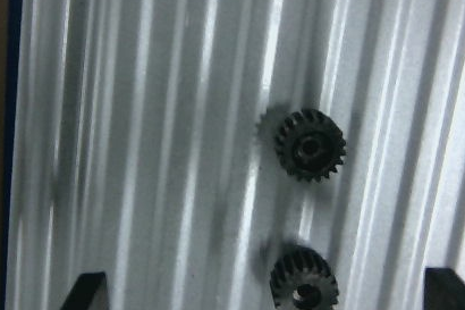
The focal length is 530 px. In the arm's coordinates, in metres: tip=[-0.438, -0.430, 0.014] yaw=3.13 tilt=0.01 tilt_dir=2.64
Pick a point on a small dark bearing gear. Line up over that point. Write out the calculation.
Small dark bearing gear: pixel (310, 143)
Going straight down, the gripper lands at: (257, 256)
Error right in the picture ≈ 0.017 m
Error up in the picture ≈ 0.040 m
Picture right, in the arm's axes = (cos(yaw), sin(yaw)) = (cos(3.13), sin(3.13)) = (-1.000, 0.012)
Picture up, in the arm's axes = (-sin(yaw), cos(yaw)) = (-0.012, -1.000)
Move = error right × picture right + error up × picture up = 0.017 × (-1.000, 0.012) + 0.040 × (-0.012, -1.000) = (-0.017, -0.040) m
New position = tip + move = (-0.438, -0.430) + (-0.017, -0.040) = (-0.455, -0.470) m
Distance to move = √((-0.017)² + (-0.040)²) = 0.043 m
Already lined up (within 0.02 m)? 0.043 ≥ 0.02, so no
